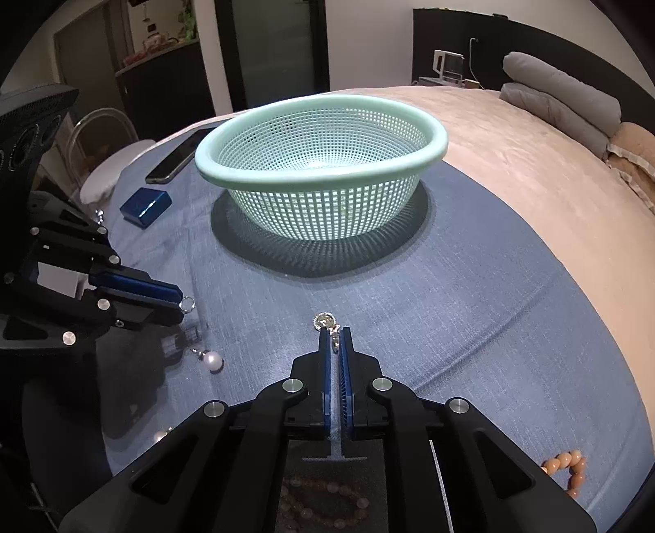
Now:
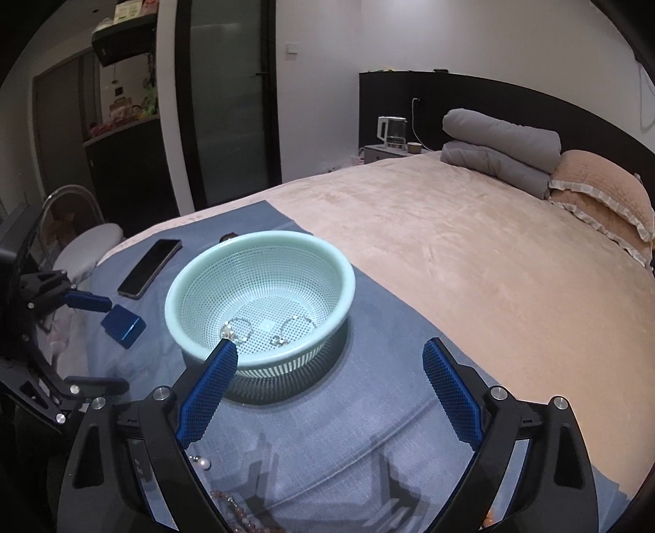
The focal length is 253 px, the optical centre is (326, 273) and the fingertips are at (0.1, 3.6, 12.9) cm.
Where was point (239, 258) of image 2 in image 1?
[294, 121]
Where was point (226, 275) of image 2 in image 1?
[276, 136]
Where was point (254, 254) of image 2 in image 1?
[313, 118]
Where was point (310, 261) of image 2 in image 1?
[383, 124]
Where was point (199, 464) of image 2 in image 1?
[206, 364]
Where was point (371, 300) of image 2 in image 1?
[449, 178]
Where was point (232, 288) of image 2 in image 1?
[283, 153]
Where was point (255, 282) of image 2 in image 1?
[311, 148]
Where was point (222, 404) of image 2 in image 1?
[255, 270]
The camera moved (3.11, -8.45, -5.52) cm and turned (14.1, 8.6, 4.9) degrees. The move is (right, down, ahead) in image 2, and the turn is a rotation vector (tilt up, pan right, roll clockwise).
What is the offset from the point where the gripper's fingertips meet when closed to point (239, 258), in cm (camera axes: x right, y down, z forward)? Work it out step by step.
Match in image 1: (294, 121)
Lens distortion: too large to triangulate
Depth ≈ 33.2 cm
Right of the camera ≈ -12.0 cm
Down from the camera ≈ -2.0 cm
From the fingertips = (right, down, depth) − fingertips = (-12.0, -2.0, 33.2) − (0.1, 3.6, 12.9) = (-12.1, -5.6, 20.3) cm
If I closed now, would that point be between the fingertips? no
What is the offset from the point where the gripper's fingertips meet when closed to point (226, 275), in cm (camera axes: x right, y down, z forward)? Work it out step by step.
Match in image 1: (276, 136)
Lens distortion: too large to triangulate
Depth ≈ 32.6 cm
Right of the camera ≈ -13.8 cm
Down from the camera ≈ 0.3 cm
From the fingertips = (right, down, depth) − fingertips = (-13.8, 0.3, 32.6) − (0.1, 3.6, 12.9) = (-13.9, -3.3, 19.7) cm
If I closed now, would that point be between the fingertips? no
